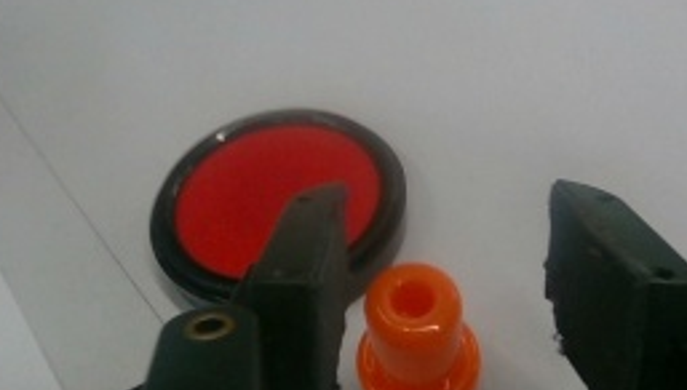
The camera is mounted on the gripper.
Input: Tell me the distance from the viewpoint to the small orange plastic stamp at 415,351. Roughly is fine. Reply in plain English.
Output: The small orange plastic stamp at 415,351 is at a depth of 4 in.
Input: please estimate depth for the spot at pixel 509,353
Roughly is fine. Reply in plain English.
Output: Measured from the camera, the spot at pixel 509,353 is 5 in away.
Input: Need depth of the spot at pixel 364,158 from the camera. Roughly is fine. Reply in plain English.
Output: The z-distance from the camera to the spot at pixel 364,158 is 6 in.
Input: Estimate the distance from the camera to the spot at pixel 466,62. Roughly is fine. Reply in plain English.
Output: From the lens, the spot at pixel 466,62 is about 8 in away.
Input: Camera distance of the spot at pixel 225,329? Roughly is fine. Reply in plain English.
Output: The spot at pixel 225,329 sits 3 in from the camera.
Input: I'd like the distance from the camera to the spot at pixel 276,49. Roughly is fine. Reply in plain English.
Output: The estimated depth of the spot at pixel 276,49 from the camera is 9 in.
